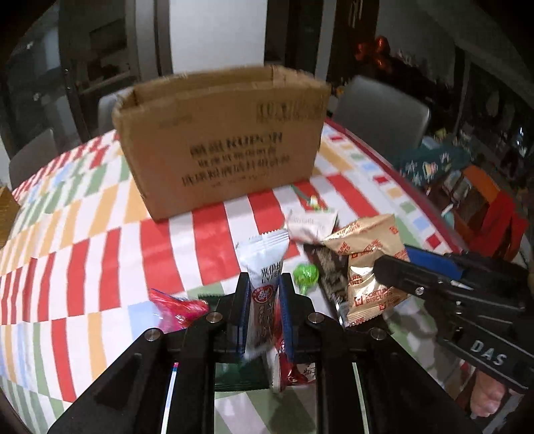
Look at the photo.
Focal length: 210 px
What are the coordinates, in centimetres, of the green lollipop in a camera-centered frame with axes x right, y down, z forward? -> (4.1, 4.5, 19.2)
